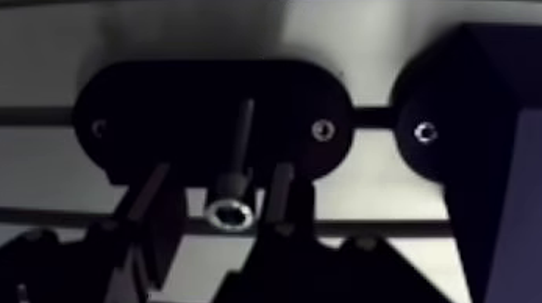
> Can you tell how far point (445,233) is from the camera?
(A) 526 millimeters
(B) 1146 millimeters
(C) 111 millimeters
(D) 241 millimeters
(D)
> What's the camera's distance to point (67,7)?
(A) 937 millimeters
(B) 206 millimeters
(C) 1998 millimeters
(D) 439 millimeters
(B)
> In three-dimensional space, how far apart are point (445,233) and point (57,113)?
(A) 168 millimeters
(B) 93 millimeters
(A)
> From where this photo was taken, how far away is point (167,7)?
(A) 141 millimeters
(B) 203 millimeters
(C) 293 millimeters
(B)
> Calculate the distance from point (67,7) to point (167,7).
(A) 20 millimeters
(B) 5 millimeters
(C) 39 millimeters
(D) 10 millimeters
(C)
> I'd like to know the distance between point (353,189) and point (42,38).
(A) 90 millimeters
(B) 133 millimeters
(B)
> Point (363,30) and point (57,113): which one is nearer to the camera?
(A) point (363,30)
(B) point (57,113)
(A)
> From where this photo was taken, how far away is point (42,38)?
(A) 213 millimeters
(B) 125 millimeters
(A)
